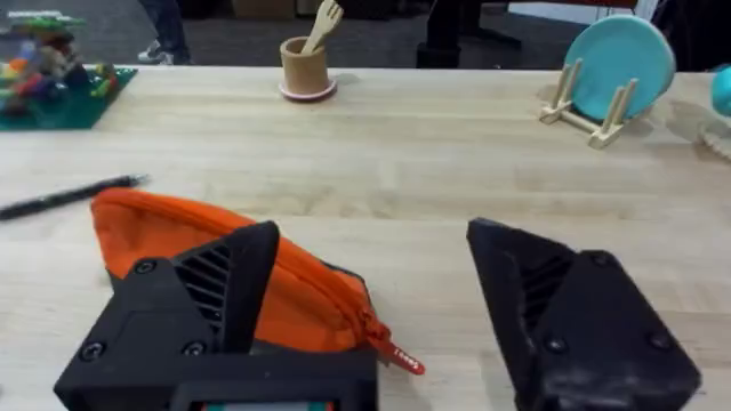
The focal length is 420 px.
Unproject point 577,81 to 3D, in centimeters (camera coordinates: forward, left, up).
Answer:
(51.5, -25.5, 14.5)

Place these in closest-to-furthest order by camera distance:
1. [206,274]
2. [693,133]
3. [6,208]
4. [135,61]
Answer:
[206,274]
[6,208]
[693,133]
[135,61]

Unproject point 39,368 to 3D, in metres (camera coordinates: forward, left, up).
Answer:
(0.310, 0.246, -0.126)

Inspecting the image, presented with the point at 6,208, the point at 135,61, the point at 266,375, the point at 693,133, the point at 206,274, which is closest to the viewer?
the point at 266,375

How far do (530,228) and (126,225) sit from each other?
0.345 m

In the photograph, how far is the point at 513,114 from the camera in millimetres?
539

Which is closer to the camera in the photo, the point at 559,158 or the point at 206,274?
the point at 206,274

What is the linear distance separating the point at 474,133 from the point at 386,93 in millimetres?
144

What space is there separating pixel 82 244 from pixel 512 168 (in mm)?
440

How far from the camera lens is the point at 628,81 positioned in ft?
1.560

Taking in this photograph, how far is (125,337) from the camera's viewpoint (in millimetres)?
113

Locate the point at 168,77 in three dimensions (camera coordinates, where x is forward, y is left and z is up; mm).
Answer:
(628, 304, 184)

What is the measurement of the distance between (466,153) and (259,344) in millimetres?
307

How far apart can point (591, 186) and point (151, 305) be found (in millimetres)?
434

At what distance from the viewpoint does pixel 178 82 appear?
2.020 feet

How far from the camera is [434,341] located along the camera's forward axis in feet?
1.049

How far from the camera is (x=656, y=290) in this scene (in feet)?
1.139

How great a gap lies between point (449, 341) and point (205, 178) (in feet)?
1.011

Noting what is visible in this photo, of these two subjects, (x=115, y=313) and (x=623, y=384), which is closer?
(x=623, y=384)

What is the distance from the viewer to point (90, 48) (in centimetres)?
284.3

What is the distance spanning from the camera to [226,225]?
27.5cm

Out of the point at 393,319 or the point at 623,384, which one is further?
the point at 393,319

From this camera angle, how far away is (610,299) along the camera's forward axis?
0.121 meters
